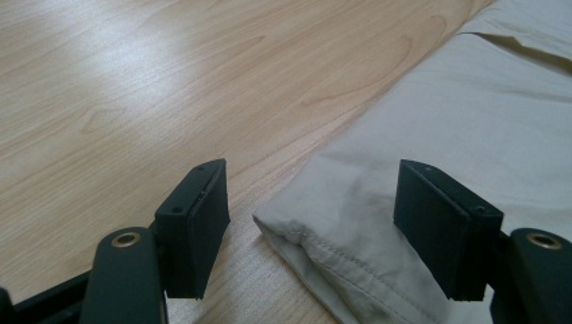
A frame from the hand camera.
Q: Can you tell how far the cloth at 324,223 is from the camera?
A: approximately 8.5 cm
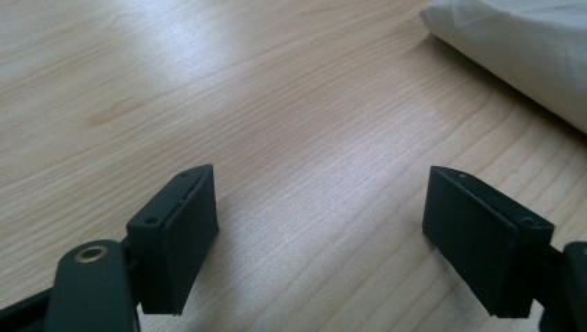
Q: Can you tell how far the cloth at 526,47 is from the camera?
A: approximately 11.0 cm
